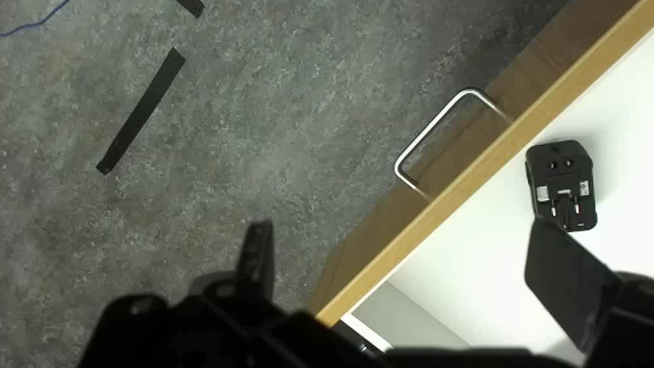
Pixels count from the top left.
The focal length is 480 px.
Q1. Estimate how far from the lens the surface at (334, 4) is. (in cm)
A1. 114.6 centimetres

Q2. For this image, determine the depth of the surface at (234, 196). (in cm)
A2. 141.2 centimetres

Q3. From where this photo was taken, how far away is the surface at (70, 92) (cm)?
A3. 140.0 centimetres

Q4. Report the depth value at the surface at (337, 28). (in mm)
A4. 1165 millimetres

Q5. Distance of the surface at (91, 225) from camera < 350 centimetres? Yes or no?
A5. yes

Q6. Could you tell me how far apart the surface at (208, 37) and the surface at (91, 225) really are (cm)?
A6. 78.0 centimetres

